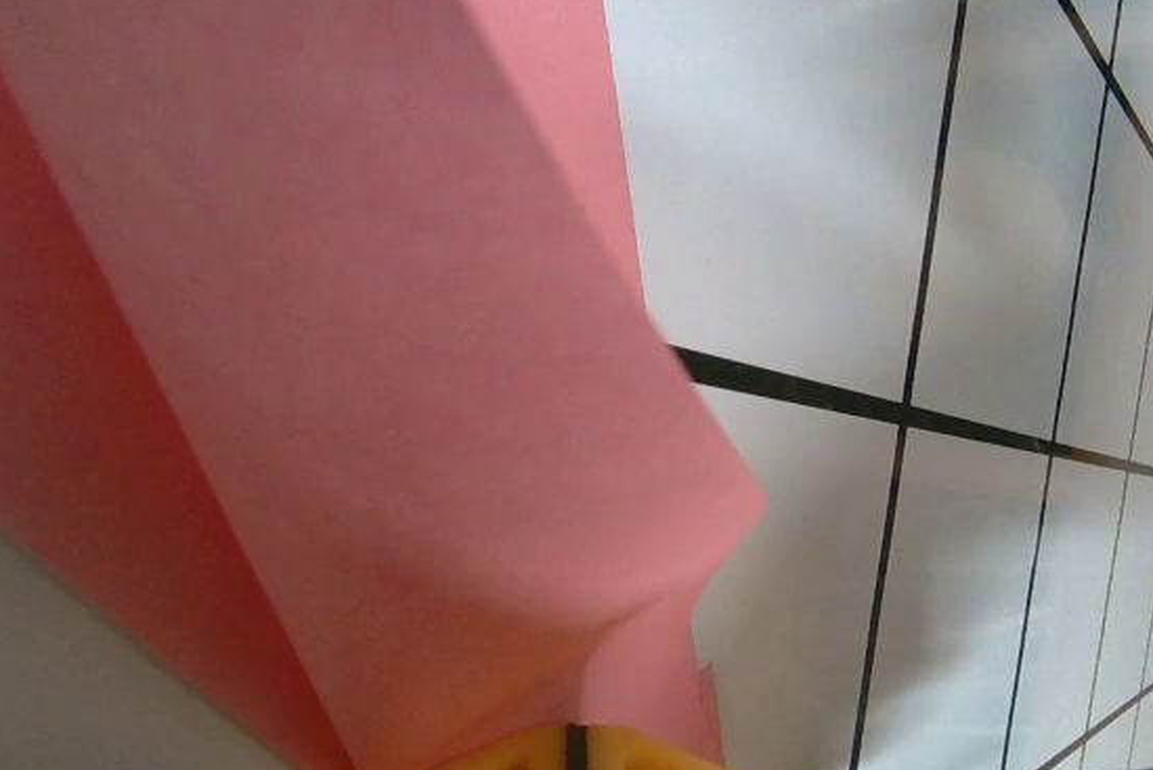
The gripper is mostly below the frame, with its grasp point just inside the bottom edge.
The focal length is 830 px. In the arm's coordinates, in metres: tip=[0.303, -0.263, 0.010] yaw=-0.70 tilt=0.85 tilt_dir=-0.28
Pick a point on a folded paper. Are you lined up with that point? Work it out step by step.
Folded paper: at (359, 376)
Spot straight below the gripper: (552, 754)
Gap right in the image ≈ -0.024 m
Gap up in the image ≈ 0.044 m
Image right, in the arm's axes = (cos(yaw), sin(yaw)) = (cos(-0.70), sin(-0.70)) = (0.765, -0.644)
Image up, in the arm's axes = (-sin(yaw), cos(yaw)) = (0.644, 0.765)
Move = gap right × image right + gap up × image up = -0.024 × (0.765, -0.644) + 0.044 × (0.644, 0.765) = (0.010, 0.049) m
New position = tip + move = (0.303, -0.263) + (0.010, 0.049) = (0.313, -0.214) m
Distance to move = √(0.010² + 0.049²) = 0.050 m
Lined up (within 0.02 m)? 0.050 ≥ 0.02, so no
